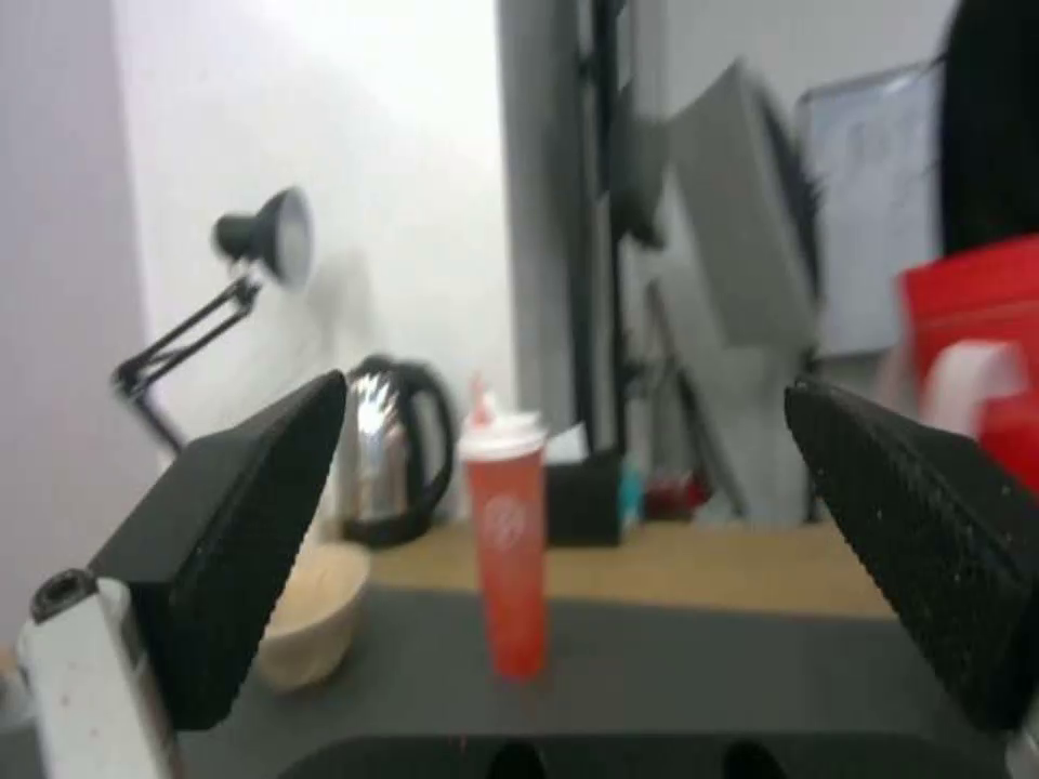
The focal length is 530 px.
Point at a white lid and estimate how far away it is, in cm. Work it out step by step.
Position in the image: (507, 436)
Edge pixels: (461, 436), (547, 436)
Size in the image = 547 − 461 = 86 px
True size ≈ 8.0 cm
Distance from the camera = focal length × true size / size in the image = 530 × 8.0 / 86 = 49.3 cm
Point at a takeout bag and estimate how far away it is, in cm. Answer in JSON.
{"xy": [974, 326], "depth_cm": 28.4}
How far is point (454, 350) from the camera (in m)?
0.948
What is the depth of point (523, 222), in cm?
94.0
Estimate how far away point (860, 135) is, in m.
2.565
